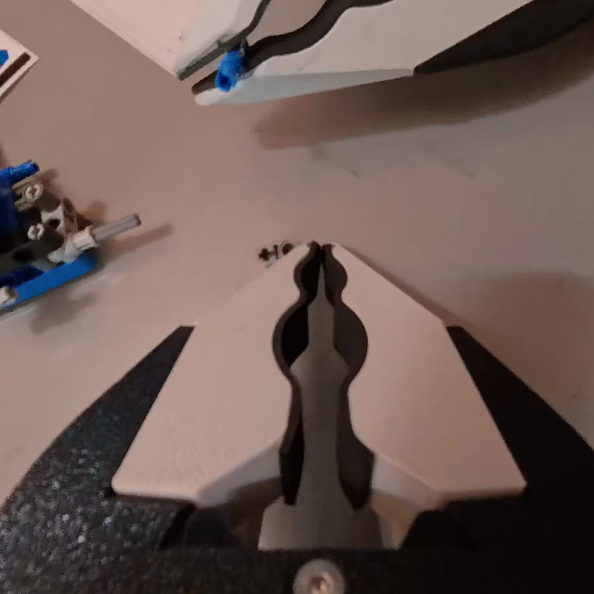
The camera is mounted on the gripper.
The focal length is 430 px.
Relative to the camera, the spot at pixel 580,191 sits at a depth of 0.144 meters.
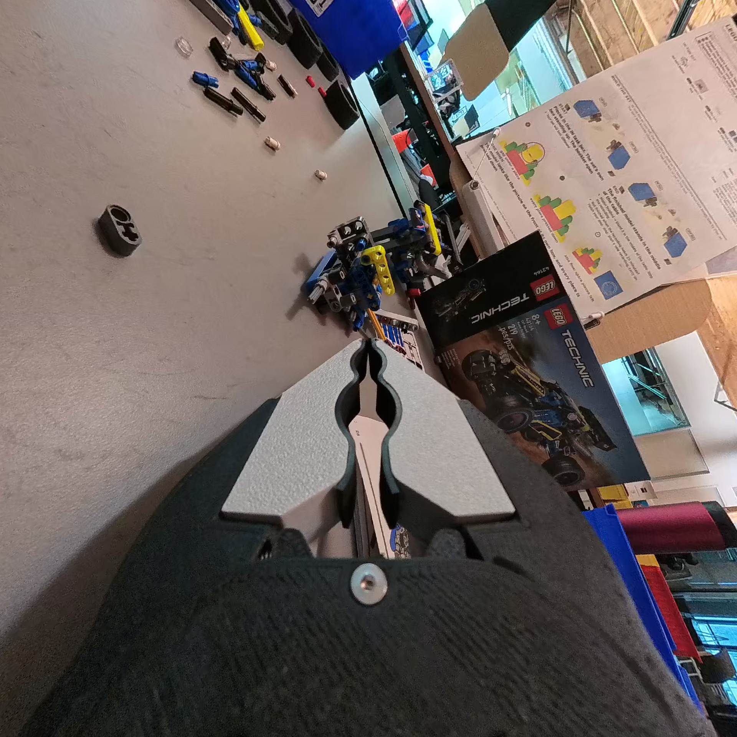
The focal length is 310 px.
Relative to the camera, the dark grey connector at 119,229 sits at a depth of 0.107 meters.
